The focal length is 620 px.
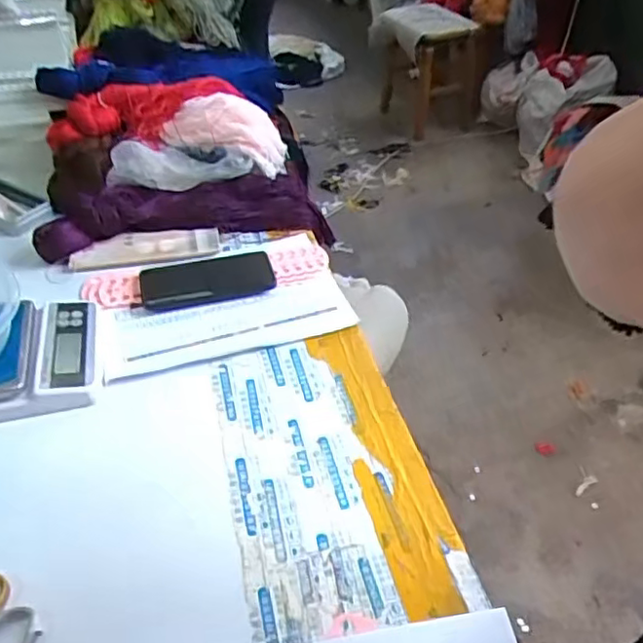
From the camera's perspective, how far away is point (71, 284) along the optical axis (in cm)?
83.6

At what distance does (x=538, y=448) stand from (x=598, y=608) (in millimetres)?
382

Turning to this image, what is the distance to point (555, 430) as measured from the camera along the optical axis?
155.7 centimetres

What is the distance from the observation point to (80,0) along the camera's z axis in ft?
5.730

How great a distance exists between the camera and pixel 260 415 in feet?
2.165

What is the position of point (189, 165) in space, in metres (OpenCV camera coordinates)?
(-0.208, -0.247, 0.983)

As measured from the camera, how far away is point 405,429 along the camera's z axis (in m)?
0.637

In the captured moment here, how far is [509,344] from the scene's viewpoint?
6.165 feet

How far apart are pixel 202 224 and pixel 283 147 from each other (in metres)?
0.218

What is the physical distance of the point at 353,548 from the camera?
53.7 cm

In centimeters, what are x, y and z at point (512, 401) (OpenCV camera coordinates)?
(51.1, 21.5, 166.2)

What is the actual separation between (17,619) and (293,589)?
216mm

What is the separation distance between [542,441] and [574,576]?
34.1 cm

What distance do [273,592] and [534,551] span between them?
974 millimetres

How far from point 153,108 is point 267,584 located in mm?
816

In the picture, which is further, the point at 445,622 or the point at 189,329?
the point at 189,329

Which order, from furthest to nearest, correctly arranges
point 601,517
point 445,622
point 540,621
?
point 601,517
point 540,621
point 445,622

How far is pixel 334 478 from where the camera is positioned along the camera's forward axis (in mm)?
594

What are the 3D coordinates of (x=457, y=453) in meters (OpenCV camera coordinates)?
(0.328, 0.318, 1.501)

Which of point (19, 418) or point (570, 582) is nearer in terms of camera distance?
point (19, 418)

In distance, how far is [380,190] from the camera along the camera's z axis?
2869 mm

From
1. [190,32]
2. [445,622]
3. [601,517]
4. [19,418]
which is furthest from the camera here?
[190,32]
